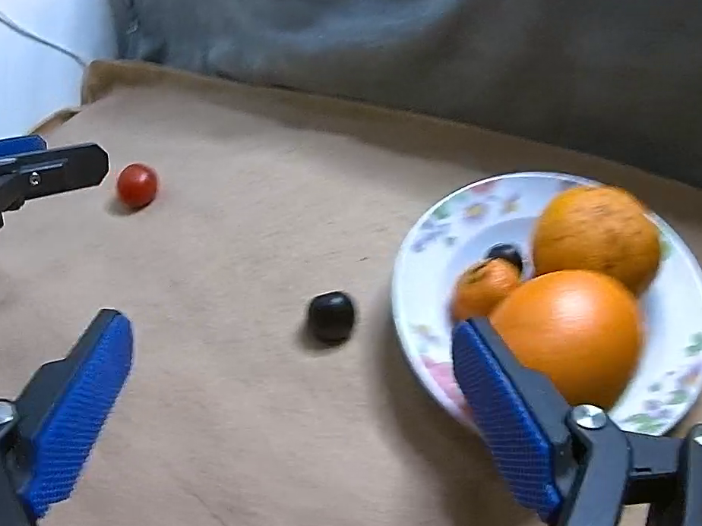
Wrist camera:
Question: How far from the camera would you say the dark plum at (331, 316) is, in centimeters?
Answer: Maybe 22.5cm.

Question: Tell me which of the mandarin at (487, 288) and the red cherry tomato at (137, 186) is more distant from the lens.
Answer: the red cherry tomato

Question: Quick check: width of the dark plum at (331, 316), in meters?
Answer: Maybe 0.026m.

